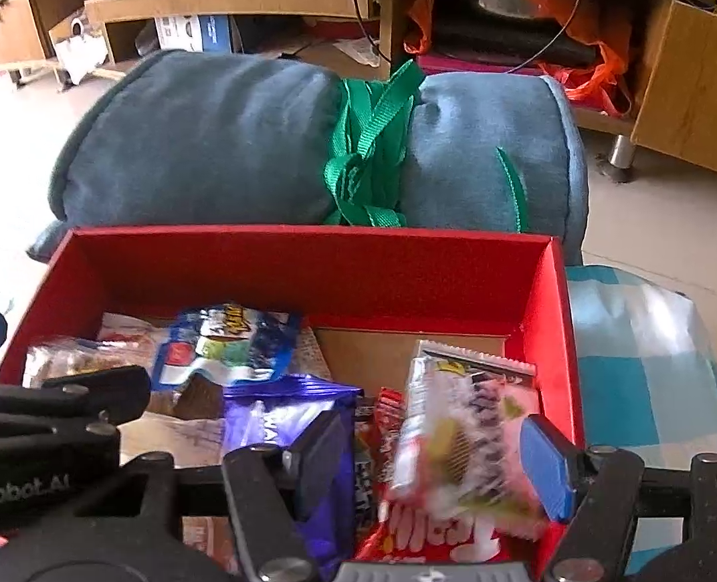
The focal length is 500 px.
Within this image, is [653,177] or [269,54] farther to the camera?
[269,54]

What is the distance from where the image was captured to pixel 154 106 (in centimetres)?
30.8

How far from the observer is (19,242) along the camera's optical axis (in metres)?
0.833

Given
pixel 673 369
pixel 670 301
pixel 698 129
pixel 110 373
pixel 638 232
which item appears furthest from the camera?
pixel 638 232

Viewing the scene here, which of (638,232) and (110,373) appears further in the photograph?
(638,232)

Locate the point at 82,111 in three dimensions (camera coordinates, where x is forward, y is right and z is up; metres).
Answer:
(1.149, -0.767, 0.486)

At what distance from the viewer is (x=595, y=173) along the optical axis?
79.7cm

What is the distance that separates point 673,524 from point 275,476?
8.24 inches

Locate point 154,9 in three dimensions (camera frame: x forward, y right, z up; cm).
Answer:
(81.4, -42.1, 55.1)

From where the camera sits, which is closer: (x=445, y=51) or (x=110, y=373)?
(x=110, y=373)

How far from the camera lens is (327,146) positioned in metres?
0.317

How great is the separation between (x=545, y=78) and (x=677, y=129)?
0.389m

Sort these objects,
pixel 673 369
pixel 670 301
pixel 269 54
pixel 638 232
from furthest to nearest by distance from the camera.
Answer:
pixel 269 54 > pixel 638 232 > pixel 670 301 > pixel 673 369

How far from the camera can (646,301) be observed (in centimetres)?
27.5

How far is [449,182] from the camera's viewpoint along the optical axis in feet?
0.979

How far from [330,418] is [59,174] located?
10.59 inches

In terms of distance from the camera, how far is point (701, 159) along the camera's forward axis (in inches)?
23.54

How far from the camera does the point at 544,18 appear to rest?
67.3 centimetres

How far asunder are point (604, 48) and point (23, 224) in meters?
1.122

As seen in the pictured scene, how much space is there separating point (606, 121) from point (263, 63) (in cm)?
56.3

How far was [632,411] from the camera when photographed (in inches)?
9.17

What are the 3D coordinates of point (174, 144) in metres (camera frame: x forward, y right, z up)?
(0.295, -0.119, 0.093)

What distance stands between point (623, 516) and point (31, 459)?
10.6 cm
